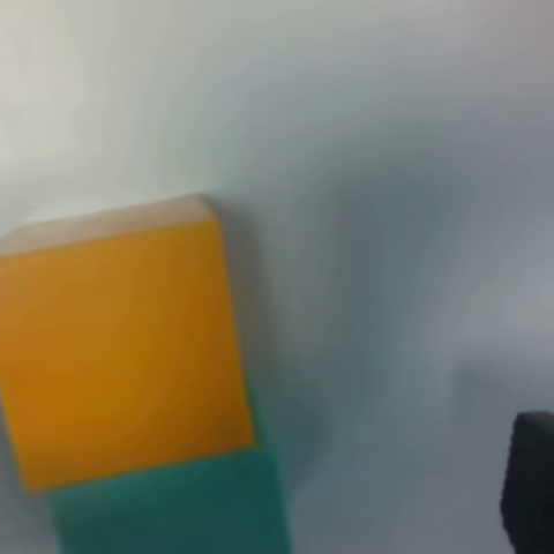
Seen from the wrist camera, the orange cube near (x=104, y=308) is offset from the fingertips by 1.7 cm left.
